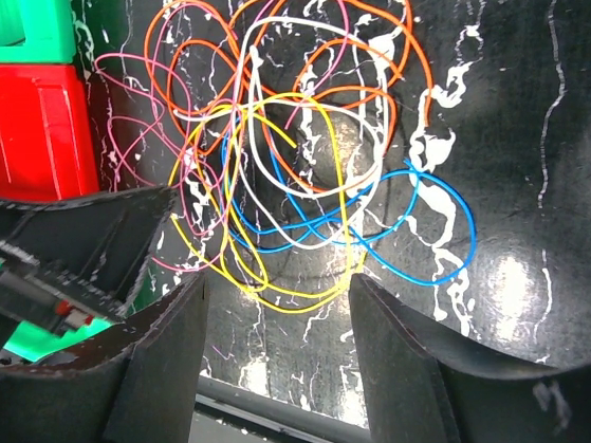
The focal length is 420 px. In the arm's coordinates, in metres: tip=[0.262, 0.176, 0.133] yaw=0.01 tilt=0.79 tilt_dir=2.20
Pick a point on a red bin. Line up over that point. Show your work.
Red bin: at (15, 121)
Where the gripper would land: (381, 214)
Gap right in the picture ≈ -0.365 m
Gap up in the picture ≈ 0.060 m
Picture right, in the arm's axes = (cos(yaw), sin(yaw)) = (cos(0.01), sin(0.01)) = (1.000, 0.010)
Picture up, in the arm's axes = (-sin(yaw), cos(yaw)) = (-0.010, 1.000)
Move = gap right × picture right + gap up × picture up = -0.365 × (1.000, 0.010) + 0.060 × (-0.010, 1.000) = (-0.366, 0.056) m
New position = tip + move = (0.262, 0.176) + (-0.366, 0.056) = (-0.104, 0.232) m
Distance to move = √((-0.366)² + 0.056²) = 0.370 m
Lined up before the move (within 0.02 m)? 0.370 ≥ 0.02, so no
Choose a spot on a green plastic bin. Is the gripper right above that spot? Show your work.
Green plastic bin: at (26, 15)
Where the gripper would land: (381, 214)
Gap right in the picture ≈ -0.247 m
Gap up in the picture ≈ 0.131 m
Picture right, in the arm's axes = (cos(yaw), sin(yaw)) = (cos(0.01), sin(0.01)) = (1.000, 0.010)
Picture up, in the arm's axes = (-sin(yaw), cos(yaw)) = (-0.010, 1.000)
Move = gap right × picture right + gap up × picture up = -0.247 × (1.000, 0.010) + 0.131 × (-0.010, 1.000) = (-0.248, 0.129) m
New position = tip + move = (0.262, 0.176) + (-0.248, 0.129) = (0.014, 0.305) m
Distance to move = √((-0.248)² + 0.129²) = 0.280 m
Lined up (within 0.02 m)? 0.280 ≥ 0.02, so no
